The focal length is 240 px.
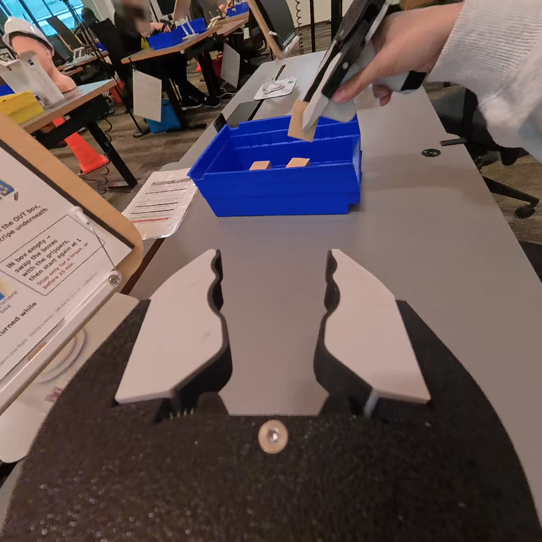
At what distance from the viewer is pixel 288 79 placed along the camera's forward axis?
1113mm

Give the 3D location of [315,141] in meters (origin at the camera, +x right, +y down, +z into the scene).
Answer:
(0.097, -0.278, 0.518)

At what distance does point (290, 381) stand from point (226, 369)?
22.5cm

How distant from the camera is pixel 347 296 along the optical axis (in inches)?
3.56

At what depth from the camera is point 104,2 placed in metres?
5.061

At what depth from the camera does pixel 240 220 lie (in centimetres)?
48.3

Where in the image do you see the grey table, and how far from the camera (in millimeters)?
(423,248), 350 millimeters

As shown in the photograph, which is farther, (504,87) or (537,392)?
(504,87)

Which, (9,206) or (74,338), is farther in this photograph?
(74,338)

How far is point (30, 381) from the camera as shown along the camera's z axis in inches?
9.53

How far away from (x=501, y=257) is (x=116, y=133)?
4.649 metres

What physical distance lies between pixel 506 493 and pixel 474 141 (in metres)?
1.282

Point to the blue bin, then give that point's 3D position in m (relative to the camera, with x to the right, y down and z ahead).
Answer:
(280, 191), at (0.016, -0.135, 0.414)

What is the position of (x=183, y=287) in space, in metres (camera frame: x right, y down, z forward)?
(-0.034, 0.007, 0.096)

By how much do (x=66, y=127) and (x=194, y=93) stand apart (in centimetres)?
236.2

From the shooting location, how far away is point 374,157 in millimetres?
529

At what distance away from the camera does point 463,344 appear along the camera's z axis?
0.851 ft

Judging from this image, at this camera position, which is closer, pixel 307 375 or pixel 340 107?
pixel 307 375

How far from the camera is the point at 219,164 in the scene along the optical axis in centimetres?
52.0
